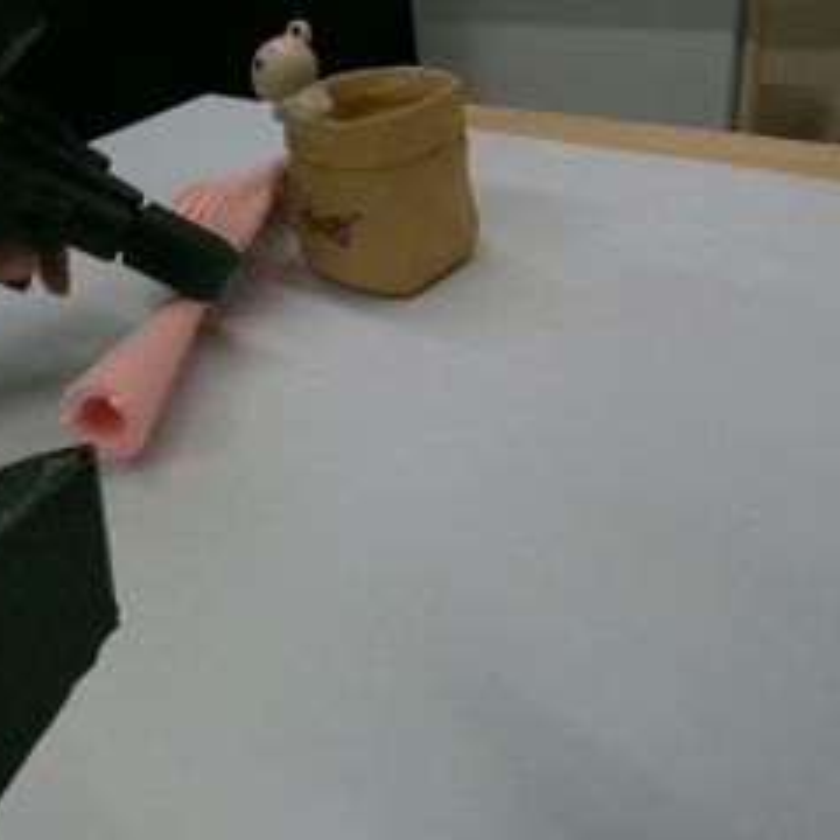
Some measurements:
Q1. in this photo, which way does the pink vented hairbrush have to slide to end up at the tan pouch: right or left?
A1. right

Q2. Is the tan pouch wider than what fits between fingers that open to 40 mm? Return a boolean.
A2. true

